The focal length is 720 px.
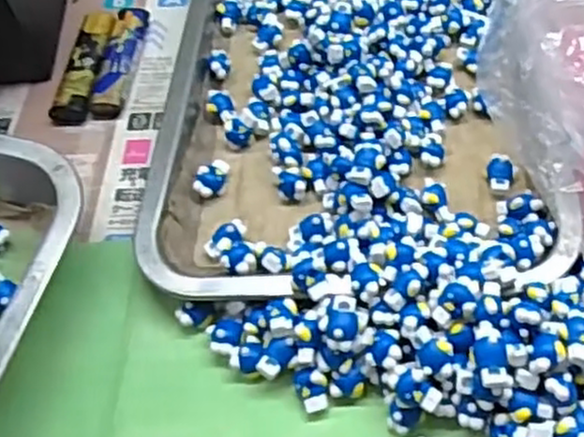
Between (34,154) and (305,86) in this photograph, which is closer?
(34,154)

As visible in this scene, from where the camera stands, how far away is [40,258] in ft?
1.087

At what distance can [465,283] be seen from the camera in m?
0.297

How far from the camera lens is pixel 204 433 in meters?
0.322

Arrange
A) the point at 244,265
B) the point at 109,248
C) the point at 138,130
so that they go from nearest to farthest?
the point at 244,265
the point at 109,248
the point at 138,130

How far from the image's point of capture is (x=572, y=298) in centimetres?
29.1

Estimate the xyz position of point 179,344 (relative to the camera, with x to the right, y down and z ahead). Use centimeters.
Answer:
(-5.0, 5.7, 34.3)

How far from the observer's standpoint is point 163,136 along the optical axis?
38.6 cm

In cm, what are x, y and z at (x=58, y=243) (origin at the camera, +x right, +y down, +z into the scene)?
(-10.2, 1.0, 33.8)

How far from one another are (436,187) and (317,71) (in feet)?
0.340

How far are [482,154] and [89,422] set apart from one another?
224 mm

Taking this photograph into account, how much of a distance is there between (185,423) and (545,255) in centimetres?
17.4

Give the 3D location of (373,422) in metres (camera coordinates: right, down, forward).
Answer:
(0.035, 0.085, 0.310)

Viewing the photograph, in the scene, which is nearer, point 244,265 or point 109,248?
point 244,265

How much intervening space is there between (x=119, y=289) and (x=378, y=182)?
134mm

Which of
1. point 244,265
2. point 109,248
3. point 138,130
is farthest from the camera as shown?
point 138,130

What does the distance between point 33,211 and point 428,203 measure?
7.82 inches

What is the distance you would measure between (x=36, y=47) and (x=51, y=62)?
0.015 meters

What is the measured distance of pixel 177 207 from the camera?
1.215 feet

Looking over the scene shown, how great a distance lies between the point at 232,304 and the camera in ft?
1.101

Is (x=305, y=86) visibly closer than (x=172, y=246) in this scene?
No

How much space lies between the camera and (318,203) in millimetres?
370

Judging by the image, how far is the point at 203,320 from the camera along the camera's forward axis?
343mm
